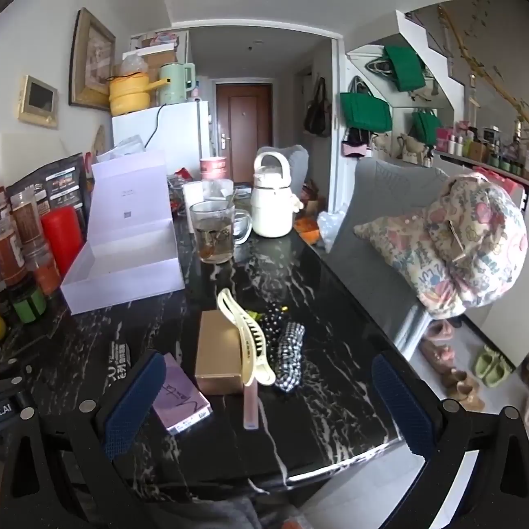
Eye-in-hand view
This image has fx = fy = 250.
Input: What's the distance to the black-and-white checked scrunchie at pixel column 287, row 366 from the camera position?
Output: 23.8 cm.
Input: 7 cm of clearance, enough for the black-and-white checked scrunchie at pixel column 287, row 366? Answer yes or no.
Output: Yes.
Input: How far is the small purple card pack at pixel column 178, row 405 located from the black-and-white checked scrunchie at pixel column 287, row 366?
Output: 11.5 cm.
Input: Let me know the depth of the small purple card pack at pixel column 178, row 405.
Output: 20.9 cm.
